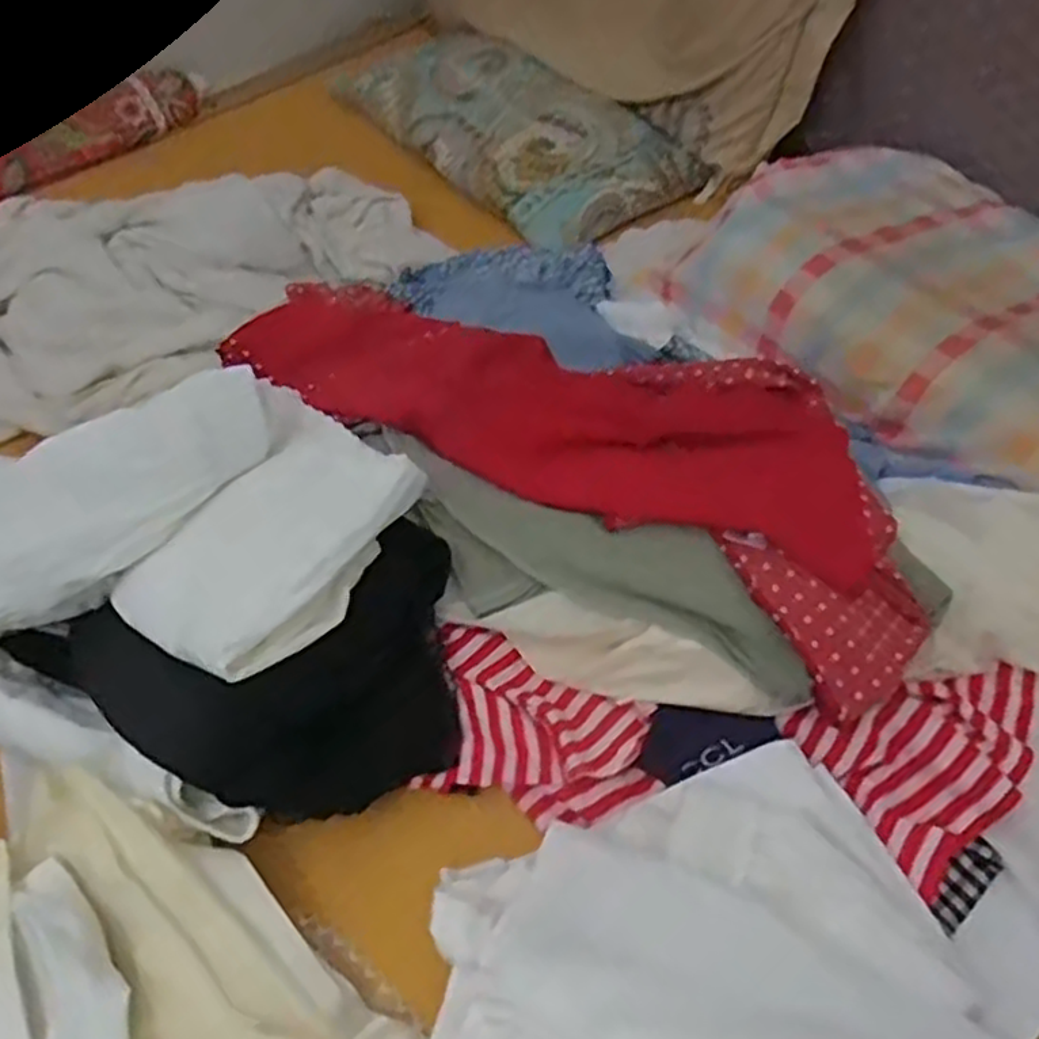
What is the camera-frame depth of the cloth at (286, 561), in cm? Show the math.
Edge pixels: (184, 662), (403, 455)
Physical size parallel to the image plane ≈ 21.4 cm
Size in the image = √((403 - 184)² + (662 - 455)²) = 301 px
Focal length ≈ 870 px
Depth = focal length · physical size / size in the image = 870 · 21.4 / 301 = 61.9 cm
